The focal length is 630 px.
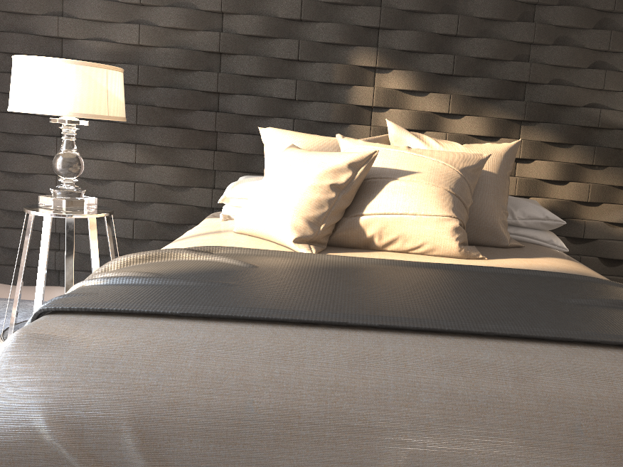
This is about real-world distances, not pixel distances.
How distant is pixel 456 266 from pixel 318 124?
5.02 ft

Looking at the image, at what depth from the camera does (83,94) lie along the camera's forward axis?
2.66 metres

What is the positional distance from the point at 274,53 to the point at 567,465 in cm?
257

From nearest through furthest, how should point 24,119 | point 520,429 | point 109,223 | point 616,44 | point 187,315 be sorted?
point 520,429 → point 187,315 → point 109,223 → point 616,44 → point 24,119

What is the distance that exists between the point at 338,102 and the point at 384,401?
2.28 metres

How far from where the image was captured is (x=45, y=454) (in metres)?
1.23

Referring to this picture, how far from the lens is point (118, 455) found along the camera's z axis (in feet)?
4.00

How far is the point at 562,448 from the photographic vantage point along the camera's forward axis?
1.19m

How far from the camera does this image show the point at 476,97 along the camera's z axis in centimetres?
321

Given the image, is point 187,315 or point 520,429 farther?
point 187,315

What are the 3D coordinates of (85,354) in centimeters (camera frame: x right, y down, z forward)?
(-46, 25, 133)

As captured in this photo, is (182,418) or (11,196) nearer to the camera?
(182,418)

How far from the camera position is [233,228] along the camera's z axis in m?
2.66

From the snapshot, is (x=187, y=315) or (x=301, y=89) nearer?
(x=187, y=315)

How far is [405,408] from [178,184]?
2373 mm

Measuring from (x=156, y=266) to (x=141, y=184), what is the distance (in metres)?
1.62

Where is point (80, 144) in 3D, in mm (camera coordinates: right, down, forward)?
(-1183, -459, 3374)

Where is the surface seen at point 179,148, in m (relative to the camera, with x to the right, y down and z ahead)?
(-0.68, -0.45, 3.36)

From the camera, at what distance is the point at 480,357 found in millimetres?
1336

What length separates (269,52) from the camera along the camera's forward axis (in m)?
3.25

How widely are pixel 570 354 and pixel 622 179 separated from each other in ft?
7.22

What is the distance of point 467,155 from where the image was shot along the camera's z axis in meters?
2.47

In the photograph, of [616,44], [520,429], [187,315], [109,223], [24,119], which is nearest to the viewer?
[520,429]
